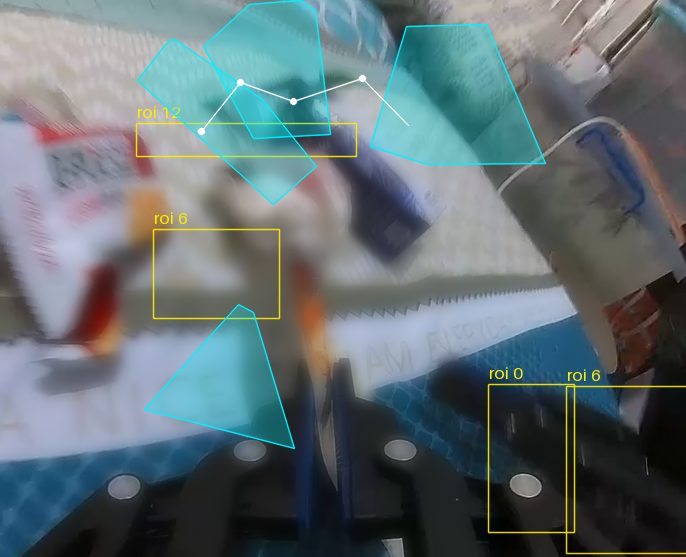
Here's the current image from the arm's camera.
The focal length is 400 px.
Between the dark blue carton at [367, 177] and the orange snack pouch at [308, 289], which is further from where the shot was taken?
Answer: dark blue carton
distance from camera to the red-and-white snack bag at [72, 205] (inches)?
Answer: 4.5
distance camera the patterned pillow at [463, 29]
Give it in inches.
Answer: 23.8
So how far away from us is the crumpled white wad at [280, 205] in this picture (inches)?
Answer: 7.2
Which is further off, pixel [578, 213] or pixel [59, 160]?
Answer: pixel [578, 213]
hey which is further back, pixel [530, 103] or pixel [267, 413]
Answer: pixel [530, 103]
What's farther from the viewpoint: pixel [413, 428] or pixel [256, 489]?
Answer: pixel [413, 428]
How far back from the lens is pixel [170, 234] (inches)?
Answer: 7.0
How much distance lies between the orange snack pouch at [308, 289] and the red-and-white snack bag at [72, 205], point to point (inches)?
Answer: 3.6
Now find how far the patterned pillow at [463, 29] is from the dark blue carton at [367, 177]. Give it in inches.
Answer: 22.4
